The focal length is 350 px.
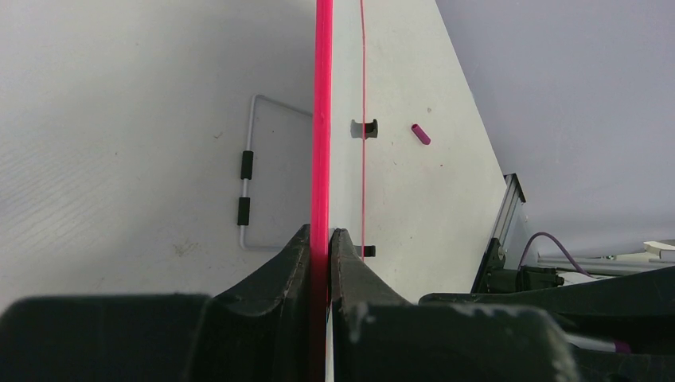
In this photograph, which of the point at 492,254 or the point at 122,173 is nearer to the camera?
the point at 122,173

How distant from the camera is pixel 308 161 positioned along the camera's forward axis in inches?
15.17

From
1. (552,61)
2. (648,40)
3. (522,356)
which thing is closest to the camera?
(522,356)

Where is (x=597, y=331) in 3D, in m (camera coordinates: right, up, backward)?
(0.123, -0.064, -0.160)

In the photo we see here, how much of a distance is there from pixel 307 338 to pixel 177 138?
0.787 feet

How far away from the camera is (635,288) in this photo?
0.156 meters

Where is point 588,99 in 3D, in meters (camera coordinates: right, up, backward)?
(0.485, 0.185, -0.651)

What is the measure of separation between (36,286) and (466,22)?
75.4 centimetres

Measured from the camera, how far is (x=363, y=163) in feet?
1.470

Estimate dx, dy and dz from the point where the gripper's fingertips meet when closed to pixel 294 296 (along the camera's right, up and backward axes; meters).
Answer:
(-0.004, -0.006, 0.072)

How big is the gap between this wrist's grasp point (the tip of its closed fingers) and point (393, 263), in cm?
35.4

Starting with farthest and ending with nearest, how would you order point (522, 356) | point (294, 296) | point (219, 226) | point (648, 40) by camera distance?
1. point (648, 40)
2. point (219, 226)
3. point (294, 296)
4. point (522, 356)

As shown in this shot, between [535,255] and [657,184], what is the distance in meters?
0.325

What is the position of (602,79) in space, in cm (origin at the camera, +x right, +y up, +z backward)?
(48.6, 21.2, -62.0)

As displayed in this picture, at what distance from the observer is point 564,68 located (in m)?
0.638

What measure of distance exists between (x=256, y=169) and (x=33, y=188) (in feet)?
0.551

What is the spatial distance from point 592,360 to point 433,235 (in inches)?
16.57

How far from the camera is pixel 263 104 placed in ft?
1.142

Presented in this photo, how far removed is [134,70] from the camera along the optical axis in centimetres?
26.7

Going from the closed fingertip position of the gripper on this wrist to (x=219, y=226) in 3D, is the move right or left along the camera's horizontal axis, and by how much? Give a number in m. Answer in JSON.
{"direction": "left", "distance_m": 0.098}

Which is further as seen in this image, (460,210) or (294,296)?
(460,210)

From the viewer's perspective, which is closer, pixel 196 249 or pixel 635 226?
pixel 196 249

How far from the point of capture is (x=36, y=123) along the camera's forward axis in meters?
0.223

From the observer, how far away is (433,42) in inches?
24.17

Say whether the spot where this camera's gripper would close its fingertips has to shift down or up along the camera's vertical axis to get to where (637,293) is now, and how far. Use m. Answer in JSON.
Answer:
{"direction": "down", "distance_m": 0.027}

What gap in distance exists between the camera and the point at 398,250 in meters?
0.494

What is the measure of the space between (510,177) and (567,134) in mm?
165
